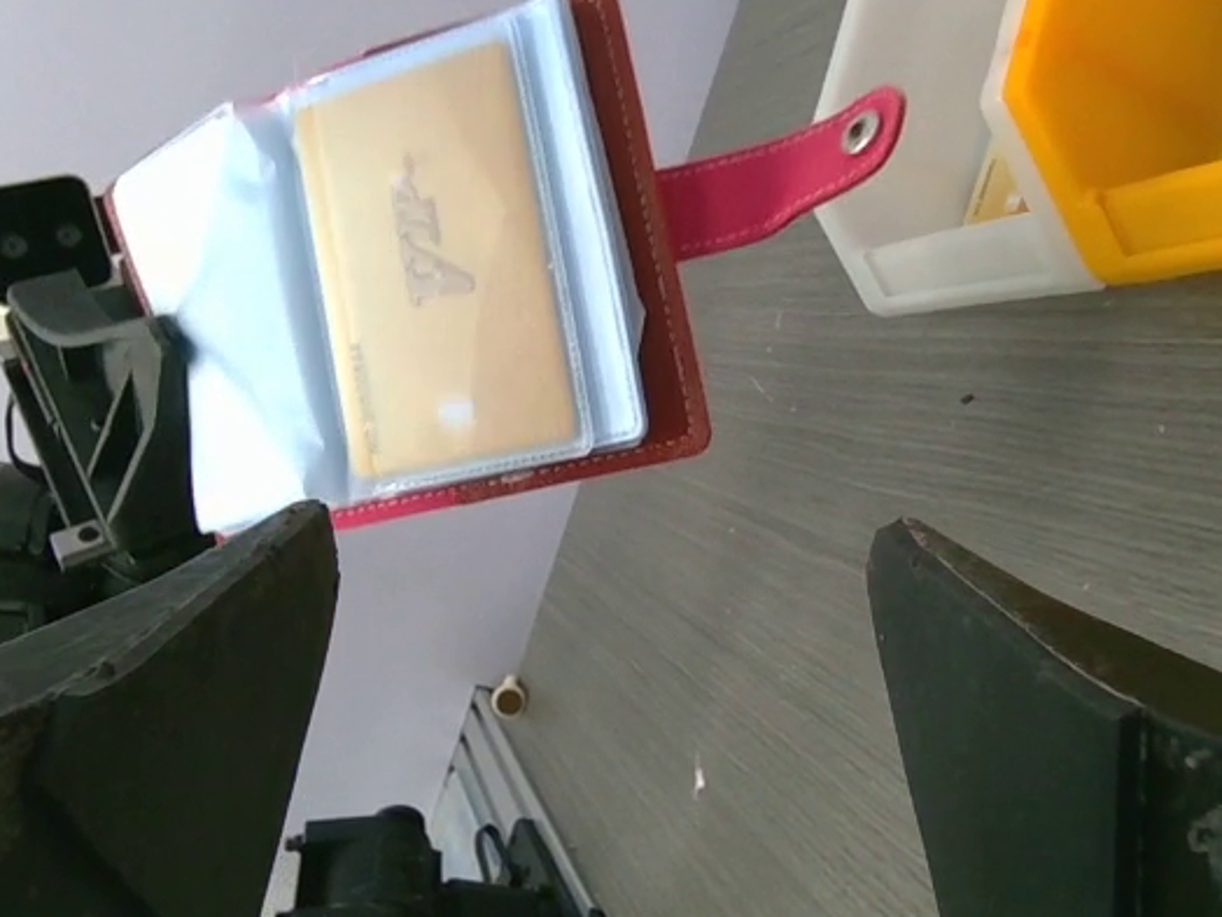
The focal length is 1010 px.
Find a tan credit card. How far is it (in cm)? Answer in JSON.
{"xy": [453, 372], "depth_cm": 20.4}
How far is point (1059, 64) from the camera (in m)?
0.286
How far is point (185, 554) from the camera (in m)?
0.309
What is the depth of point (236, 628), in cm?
11.1
